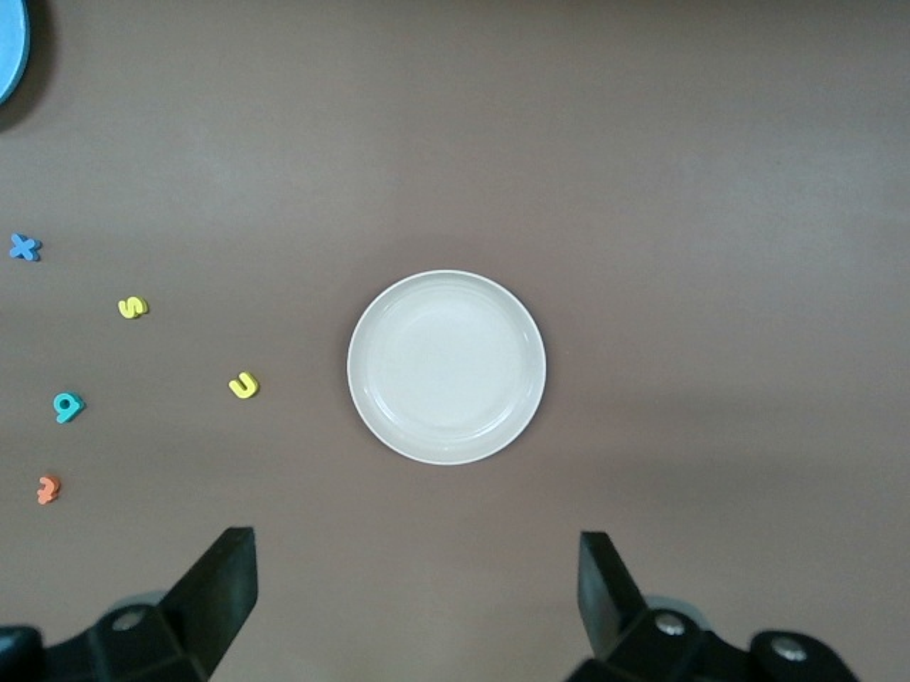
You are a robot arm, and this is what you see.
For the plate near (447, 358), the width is 19.9cm.
